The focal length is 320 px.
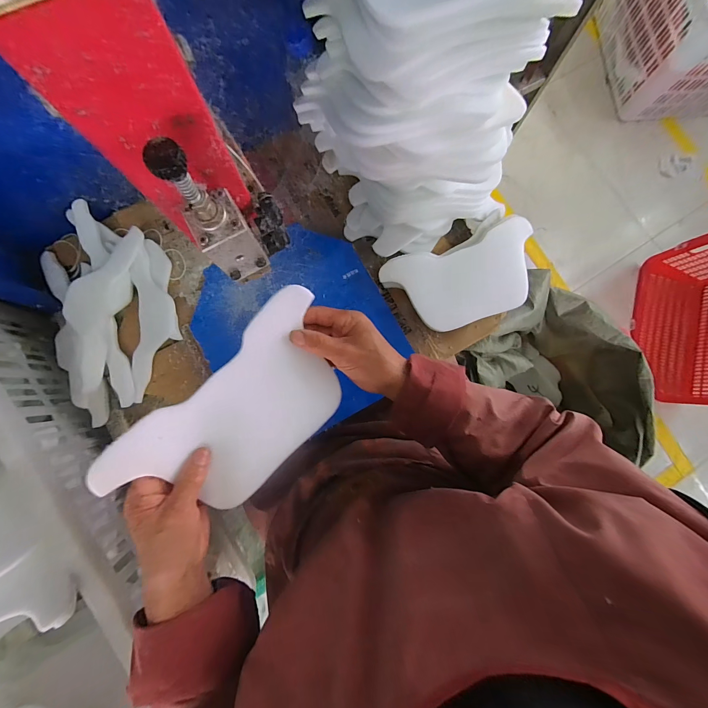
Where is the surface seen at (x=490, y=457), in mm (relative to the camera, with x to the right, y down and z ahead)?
(145, 109, 339)

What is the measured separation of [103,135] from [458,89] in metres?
0.34

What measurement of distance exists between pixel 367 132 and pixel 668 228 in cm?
164.9

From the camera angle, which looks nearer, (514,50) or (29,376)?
(514,50)

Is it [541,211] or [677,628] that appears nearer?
[677,628]

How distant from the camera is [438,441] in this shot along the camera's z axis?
378 mm

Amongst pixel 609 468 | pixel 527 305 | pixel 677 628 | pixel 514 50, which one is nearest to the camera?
pixel 677 628

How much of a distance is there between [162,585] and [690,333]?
5.659 feet

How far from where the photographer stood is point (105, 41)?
0.12 m

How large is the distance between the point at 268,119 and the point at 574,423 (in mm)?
621

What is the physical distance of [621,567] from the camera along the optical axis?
18.4cm

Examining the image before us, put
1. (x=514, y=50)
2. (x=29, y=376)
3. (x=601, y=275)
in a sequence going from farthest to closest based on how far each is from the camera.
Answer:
(x=601, y=275)
(x=29, y=376)
(x=514, y=50)

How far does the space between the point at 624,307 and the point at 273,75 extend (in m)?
1.42

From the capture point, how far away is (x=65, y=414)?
506 millimetres

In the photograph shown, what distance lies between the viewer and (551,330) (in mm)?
951

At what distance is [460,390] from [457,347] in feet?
0.68

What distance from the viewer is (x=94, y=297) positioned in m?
0.48

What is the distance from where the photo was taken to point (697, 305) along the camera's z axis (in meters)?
1.22

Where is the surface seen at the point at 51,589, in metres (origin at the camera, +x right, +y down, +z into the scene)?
(-0.323, 0.251, 0.342)

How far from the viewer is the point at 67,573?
0.35 m

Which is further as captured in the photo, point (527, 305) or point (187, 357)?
point (527, 305)

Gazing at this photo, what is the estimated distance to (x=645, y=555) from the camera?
185 mm

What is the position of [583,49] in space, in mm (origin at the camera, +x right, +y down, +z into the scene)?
(938, -1247, 1313)
